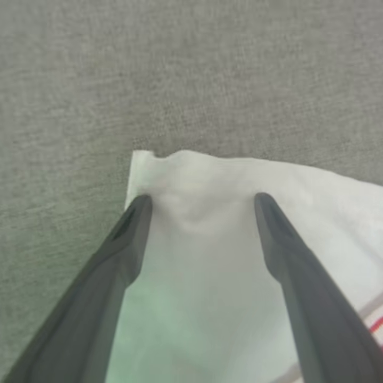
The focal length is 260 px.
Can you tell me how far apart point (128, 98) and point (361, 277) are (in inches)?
5.25

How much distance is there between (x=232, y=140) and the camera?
12.0 centimetres

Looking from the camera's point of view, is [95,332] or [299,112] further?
[299,112]

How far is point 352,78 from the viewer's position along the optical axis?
0.125m

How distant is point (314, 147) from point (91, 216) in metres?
0.107

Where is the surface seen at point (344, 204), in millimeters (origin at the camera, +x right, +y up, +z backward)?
(73, -6, -119)

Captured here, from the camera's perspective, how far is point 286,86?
123 mm

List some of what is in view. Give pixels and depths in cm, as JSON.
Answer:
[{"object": "white sleeve", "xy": [303, 192], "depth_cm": 11.9}]

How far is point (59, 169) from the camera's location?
4.57 inches

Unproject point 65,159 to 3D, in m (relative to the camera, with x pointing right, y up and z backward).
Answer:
(-0.054, 0.014, -0.116)

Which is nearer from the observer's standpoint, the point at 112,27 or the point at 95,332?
the point at 95,332

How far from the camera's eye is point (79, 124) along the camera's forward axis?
0.386 ft

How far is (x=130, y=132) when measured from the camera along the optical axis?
0.118 meters

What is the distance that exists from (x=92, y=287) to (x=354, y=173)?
0.123 m

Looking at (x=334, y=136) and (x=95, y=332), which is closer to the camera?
(x=95, y=332)

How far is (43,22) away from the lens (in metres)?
0.120

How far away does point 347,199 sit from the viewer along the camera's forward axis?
119 mm

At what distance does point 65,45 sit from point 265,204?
113 millimetres
